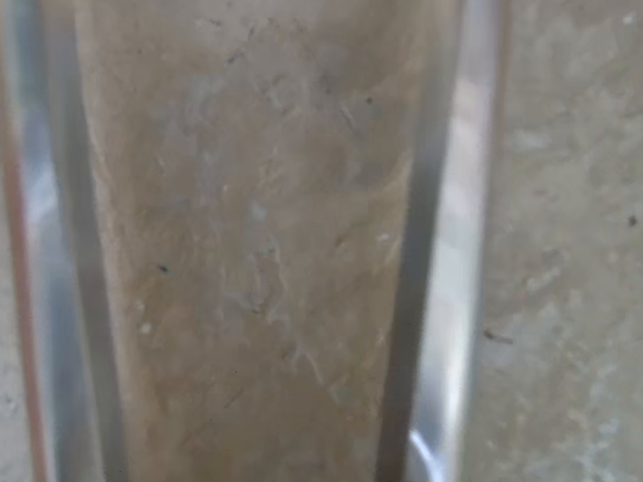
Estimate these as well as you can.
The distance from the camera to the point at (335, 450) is 4.0 in.
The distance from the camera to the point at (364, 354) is 4.0 in.
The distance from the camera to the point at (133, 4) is 4.0 in.
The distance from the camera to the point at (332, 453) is 4.0 in.
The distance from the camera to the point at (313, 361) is 4.0 in.
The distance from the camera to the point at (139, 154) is 3.9 in.
